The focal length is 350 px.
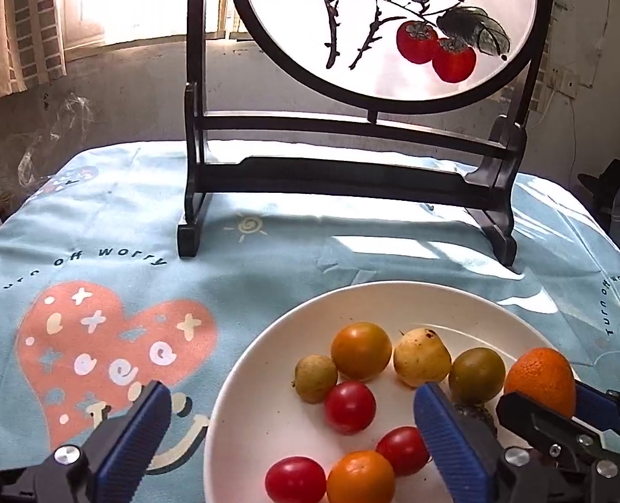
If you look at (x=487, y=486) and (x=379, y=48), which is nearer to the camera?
(x=487, y=486)

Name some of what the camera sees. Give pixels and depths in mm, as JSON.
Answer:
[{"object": "white plate", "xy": [267, 429], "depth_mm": 182}, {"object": "red tomato", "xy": [350, 406], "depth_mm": 179}, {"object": "round painted screen", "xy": [348, 178], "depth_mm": 365}]

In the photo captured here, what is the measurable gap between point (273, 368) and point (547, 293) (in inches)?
11.89

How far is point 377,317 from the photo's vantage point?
0.250 metres

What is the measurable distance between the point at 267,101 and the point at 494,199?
70.6 centimetres

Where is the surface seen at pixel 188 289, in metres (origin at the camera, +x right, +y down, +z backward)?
(-0.096, 0.029, -0.266)

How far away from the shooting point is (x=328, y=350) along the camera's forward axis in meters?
0.228

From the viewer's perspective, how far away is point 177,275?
279 millimetres

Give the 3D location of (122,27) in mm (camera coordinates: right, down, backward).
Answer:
(-482, -620, -702)

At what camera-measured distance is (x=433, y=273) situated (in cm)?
31.6

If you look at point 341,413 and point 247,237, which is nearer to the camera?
point 341,413

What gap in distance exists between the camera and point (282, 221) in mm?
355

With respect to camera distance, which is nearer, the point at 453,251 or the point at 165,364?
the point at 165,364

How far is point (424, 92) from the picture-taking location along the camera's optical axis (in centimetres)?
30.6

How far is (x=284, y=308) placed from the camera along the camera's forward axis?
0.262 metres

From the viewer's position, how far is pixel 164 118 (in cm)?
88.3

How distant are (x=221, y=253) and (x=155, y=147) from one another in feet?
0.954
